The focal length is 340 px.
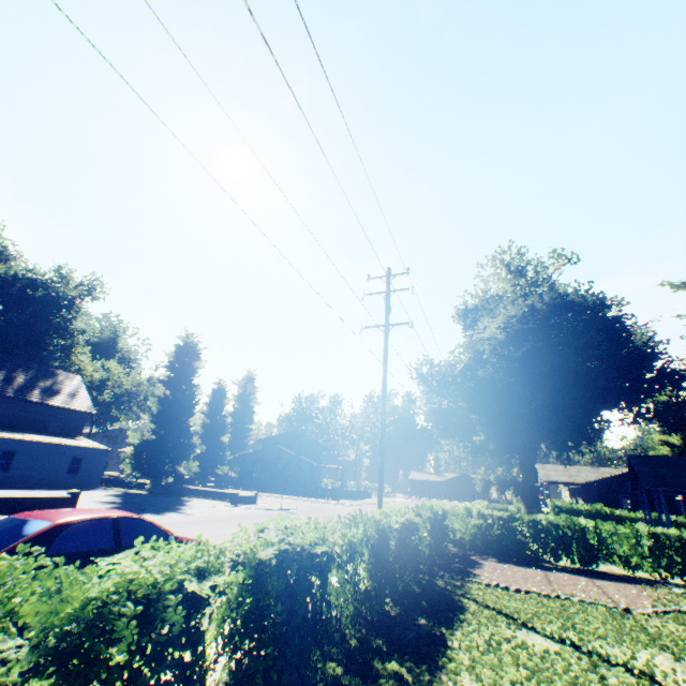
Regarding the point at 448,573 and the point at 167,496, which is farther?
the point at 167,496

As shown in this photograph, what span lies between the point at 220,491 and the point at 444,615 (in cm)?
2724

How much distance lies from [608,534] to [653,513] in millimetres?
32417

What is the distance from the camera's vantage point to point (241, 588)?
132 inches

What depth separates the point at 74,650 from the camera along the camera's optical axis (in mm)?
2100

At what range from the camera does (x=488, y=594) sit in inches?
354

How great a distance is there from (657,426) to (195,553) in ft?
225

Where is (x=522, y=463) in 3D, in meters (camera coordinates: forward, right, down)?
(32.88, 17.21, 11.56)

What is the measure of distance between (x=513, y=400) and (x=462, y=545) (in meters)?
13.3

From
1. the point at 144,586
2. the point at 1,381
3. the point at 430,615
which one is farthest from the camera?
the point at 1,381

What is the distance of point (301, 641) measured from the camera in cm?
397

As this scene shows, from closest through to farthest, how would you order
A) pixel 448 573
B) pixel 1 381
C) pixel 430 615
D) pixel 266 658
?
pixel 266 658 < pixel 430 615 < pixel 448 573 < pixel 1 381

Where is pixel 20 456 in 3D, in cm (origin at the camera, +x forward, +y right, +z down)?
(2653, -2491, 875)

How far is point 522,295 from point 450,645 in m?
27.9

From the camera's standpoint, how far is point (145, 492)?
31.1 m

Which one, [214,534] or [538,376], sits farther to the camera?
[538,376]

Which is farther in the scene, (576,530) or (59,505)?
(59,505)

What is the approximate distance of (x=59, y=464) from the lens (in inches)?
1135

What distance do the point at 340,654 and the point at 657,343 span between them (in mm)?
38930

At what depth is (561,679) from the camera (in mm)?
5109

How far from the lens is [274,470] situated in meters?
51.5

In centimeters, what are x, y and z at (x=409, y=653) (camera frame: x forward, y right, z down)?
(547, 107, 495)

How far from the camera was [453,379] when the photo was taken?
102 feet
